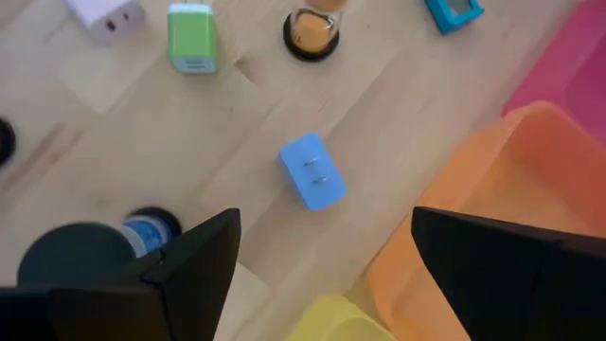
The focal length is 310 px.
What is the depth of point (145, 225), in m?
0.20
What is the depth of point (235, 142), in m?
0.24
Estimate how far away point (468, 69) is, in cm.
27.4
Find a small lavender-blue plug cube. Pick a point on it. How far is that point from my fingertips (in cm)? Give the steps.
Where the fingertips would meet: at (331, 222), depth ≈ 10.9 cm
Small lavender-blue plug cube: at (312, 177), depth ≈ 19.7 cm
Ahead = object depth - fingertip depth = 19.7 - 10.9 = 8.8 cm
Right of the fingertips ≈ -0.3 cm
Down from the fingertips ≈ -1.4 cm
Straight-line distance = √(ahead² + right² + down²) = √(8.8² + (-0.3)² + (-1.4)²) = 8.9 cm
